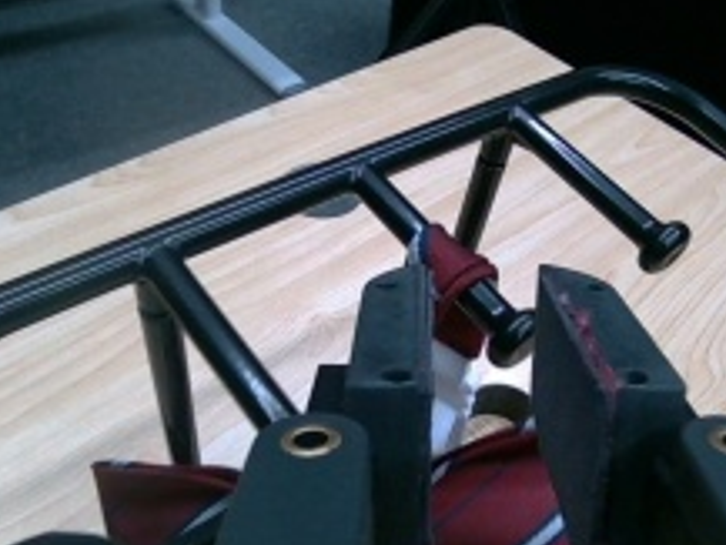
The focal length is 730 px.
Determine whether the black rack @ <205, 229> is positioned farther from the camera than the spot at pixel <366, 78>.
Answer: no
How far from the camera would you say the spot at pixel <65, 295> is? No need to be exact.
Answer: The spot at pixel <65, 295> is at a depth of 0.12 m.
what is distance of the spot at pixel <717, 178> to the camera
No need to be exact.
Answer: The spot at pixel <717, 178> lies at roughly 0.47 m from the camera.
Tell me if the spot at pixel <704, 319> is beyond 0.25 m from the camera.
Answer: yes
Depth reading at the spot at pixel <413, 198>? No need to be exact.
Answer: The spot at pixel <413, 198> lies at roughly 0.43 m from the camera.
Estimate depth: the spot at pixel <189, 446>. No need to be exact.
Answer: The spot at pixel <189, 446> lies at roughly 0.18 m from the camera.
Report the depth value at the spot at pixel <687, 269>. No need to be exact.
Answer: The spot at pixel <687, 269> sits 0.41 m from the camera.
